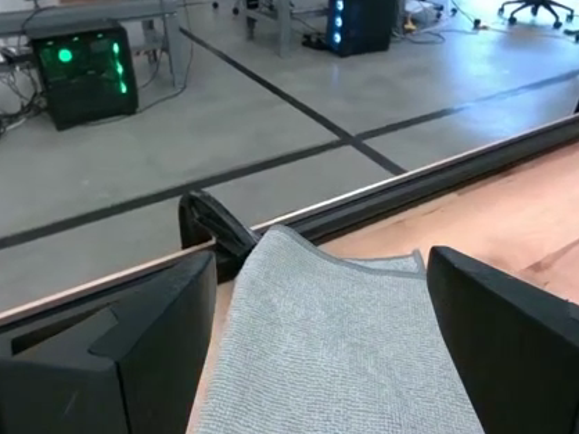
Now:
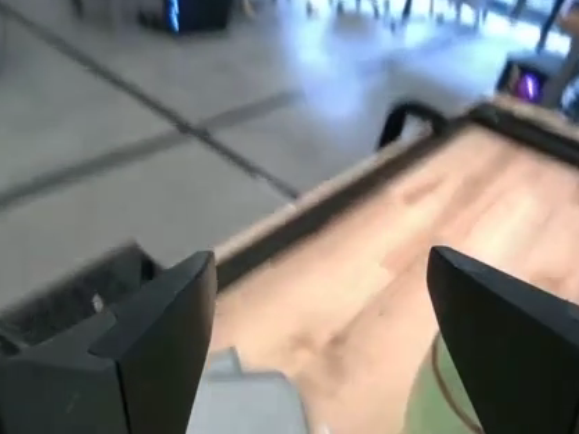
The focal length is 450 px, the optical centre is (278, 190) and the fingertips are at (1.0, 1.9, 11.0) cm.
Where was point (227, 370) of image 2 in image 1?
[413, 270]
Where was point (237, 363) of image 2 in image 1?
[423, 265]
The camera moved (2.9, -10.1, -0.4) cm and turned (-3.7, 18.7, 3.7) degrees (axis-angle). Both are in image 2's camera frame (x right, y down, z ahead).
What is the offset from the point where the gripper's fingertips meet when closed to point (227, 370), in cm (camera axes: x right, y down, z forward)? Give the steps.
In image 1: (413, 270)
Lens distortion: small
Corrected for the turn = (413, 270) rotated by (3.7, -18.7, -3.7) degrees = (266, 234)
Parallax in y = 234 − 370 = -136 px
Pixels from centre = 234 − 190 = 44 px
Depth = (focal length × move down − pixels from centre × move ahead) ÷ parallax = (450 × (-10.1) − 44 × (-0.4)) ÷ (-136) = (-4545 − (-17.6)) ÷ (-136) = -4527.4 ÷ (-136) = 33.3 cm
Right of the camera = (x − centre x) × depth ÷ focal length = (227 − 278) × 33.3 ÷ 450 = -3.8 cm
Down from the camera = (y − centre y) × depth ÷ focal length = (370 − 190) × 33.3 ÷ 450 = 13.3 cm
Offset = (right, down, depth) − fingertips = (-3.8, 13.3, 33.3) − (1.0, 1.9, 11.0) = (-4.8, 11.4, 22.3) cm
If I closed now, would that point be between the fingertips? no
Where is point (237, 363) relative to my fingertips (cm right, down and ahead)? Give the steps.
In image 1: (423, 265)
Lens distortion: small
Corrected for the turn = (423, 265) rotated by (3.7, -18.7, -3.7) degrees = (274, 228)
Parallax in y = 228 − 363 = -135 px
Pixels from centre = 228 − 190 = 38 px
Depth = (focal length × move down − pixels from centre × move ahead) ÷ parallax = (450 × (-10.1) − 38 × (-0.4)) ÷ (-135) = (-4545 − (-15.2)) ÷ (-135) = -4529.8 ÷ (-135) = 33.6 cm
Right of the camera = (x − centre x) × depth ÷ focal length = (237 − 278) × 33.6 ÷ 450 = -3.1 cm
Down from the camera = (y − centre y) × depth ÷ focal length = (363 − 190) × 33.6 ÷ 450 = 12.9 cm
Offset = (right, down, depth) − fingertips = (-3.1, 12.9, 33.6) − (1.0, 1.9, 11.0) = (-4.1, 11.0, 22.6) cm
If I closed now, would that point be between the fingertips? no
